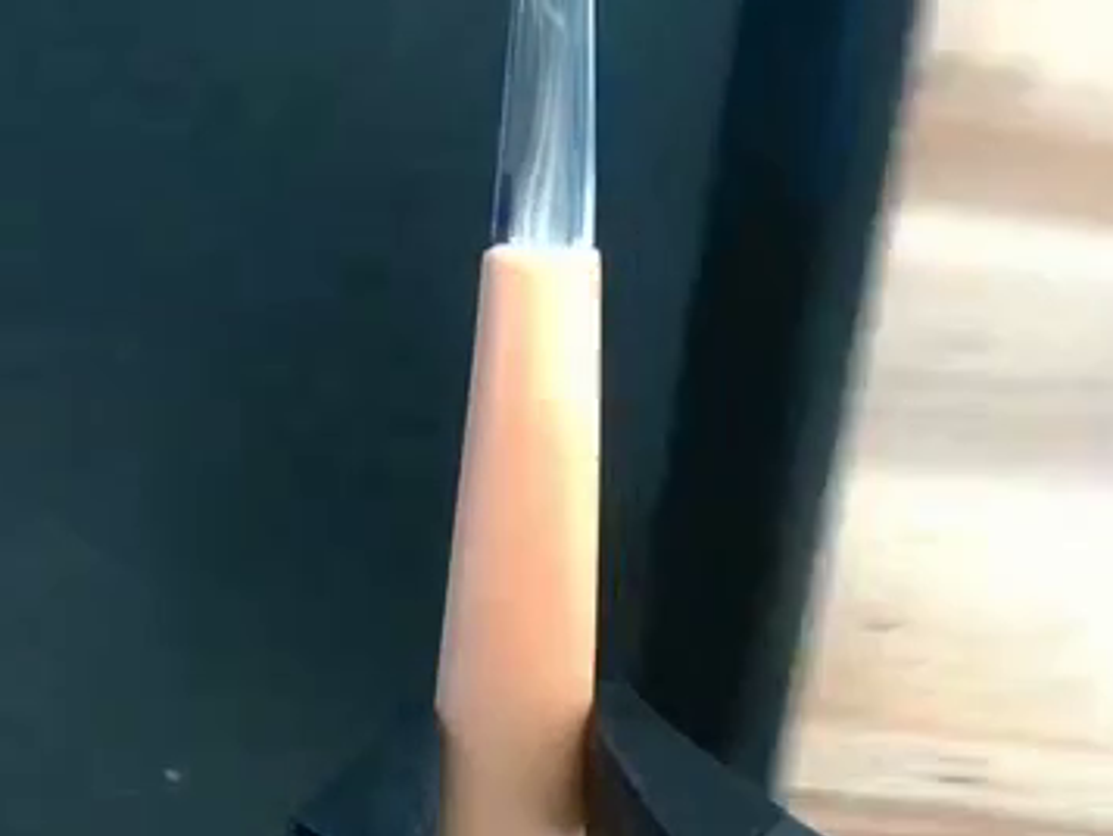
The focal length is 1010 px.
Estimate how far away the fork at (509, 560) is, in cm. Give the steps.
Physical size ≈ 1.4 cm
Edge pixels: (454, 559), (598, 564)
Size in pixels = √((598 - 454)² + (564 - 559)²) = 144 px
Distance from the camera = focal length · physical size / size in pixels = 1010 · 1.4 / 144 = 9.8 cm
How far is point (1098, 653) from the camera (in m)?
0.18
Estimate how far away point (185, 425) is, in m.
0.17
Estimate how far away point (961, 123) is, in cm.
16.3
